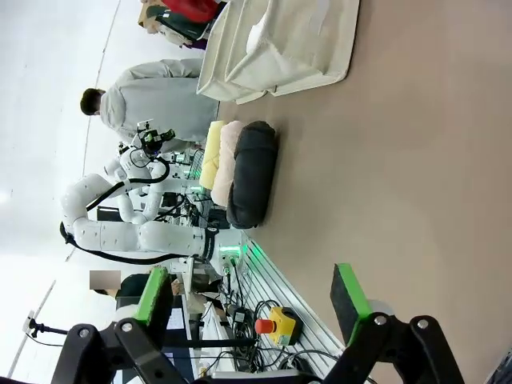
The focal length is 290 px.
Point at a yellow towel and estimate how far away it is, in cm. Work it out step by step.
Location: (210, 160)
Opposite edges: (206, 187), (218, 120)
Size in pixels = √((218 - 206)² + (187 - 120)²) = 68 px
Physical size ≈ 21.5 cm
Distance = focal length × physical size / size in pixels = 290 × 21.5 / 68 = 91.7 cm
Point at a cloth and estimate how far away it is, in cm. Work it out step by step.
Location: (230, 132)
Opposite edges: (216, 203), (234, 121)
Size in pixels = √((234 - 216)² + (203 - 121)²) = 84 px
Physical size ≈ 21.0 cm
Distance = focal length × physical size / size in pixels = 290 × 21.0 / 84 = 72.5 cm
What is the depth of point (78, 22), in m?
3.737
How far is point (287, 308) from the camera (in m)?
0.713
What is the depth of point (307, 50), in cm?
34.8
